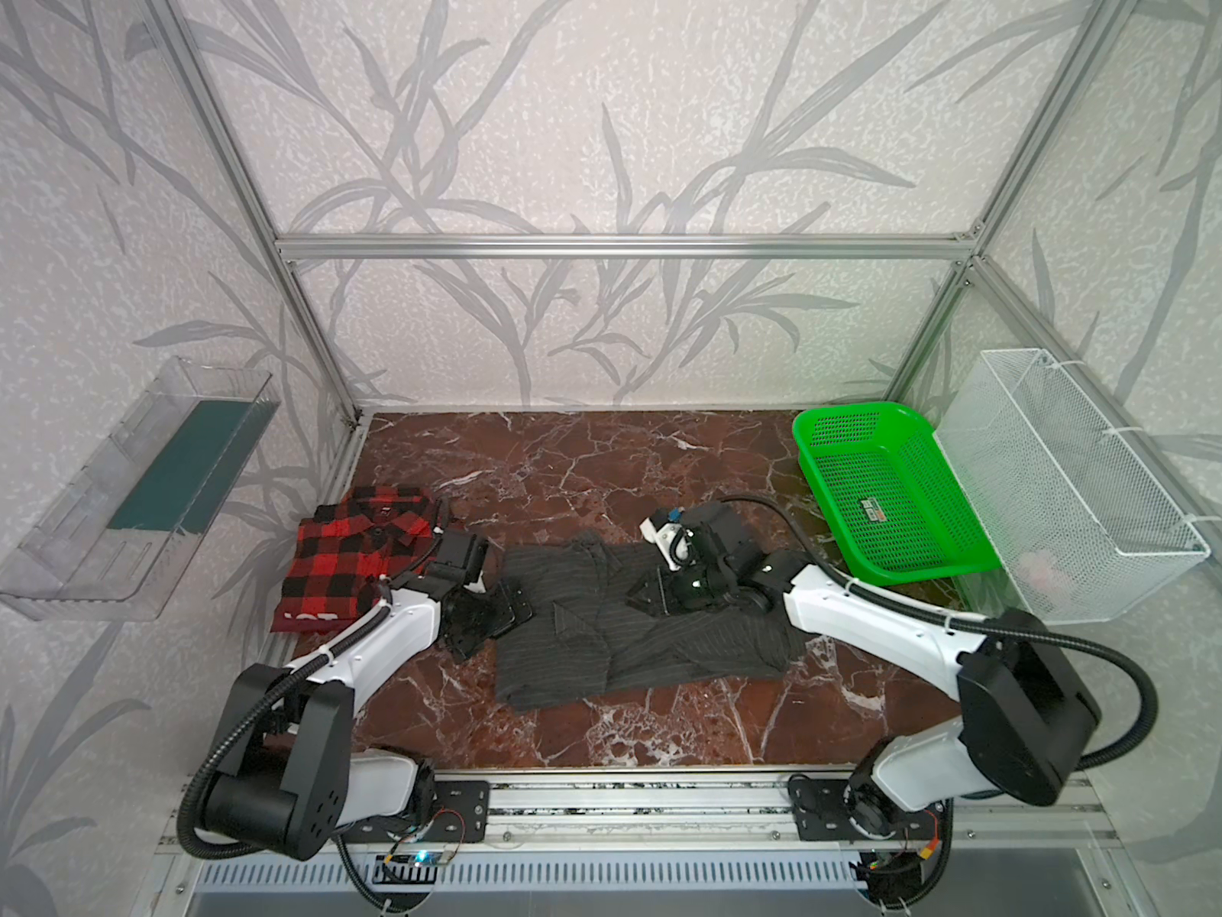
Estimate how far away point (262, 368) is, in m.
0.976
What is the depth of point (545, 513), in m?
1.082
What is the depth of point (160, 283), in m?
0.752
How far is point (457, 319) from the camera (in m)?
1.114
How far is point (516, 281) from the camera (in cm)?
105.4
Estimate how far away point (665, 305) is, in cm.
109.6
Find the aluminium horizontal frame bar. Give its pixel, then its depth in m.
(364, 244), 0.958 m
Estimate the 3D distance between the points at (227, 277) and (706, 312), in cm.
83.0
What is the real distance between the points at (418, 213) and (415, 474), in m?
0.491
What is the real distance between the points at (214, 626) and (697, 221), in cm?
100.8
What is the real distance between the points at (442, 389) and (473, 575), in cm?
62.0
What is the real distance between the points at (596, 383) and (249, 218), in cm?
69.0
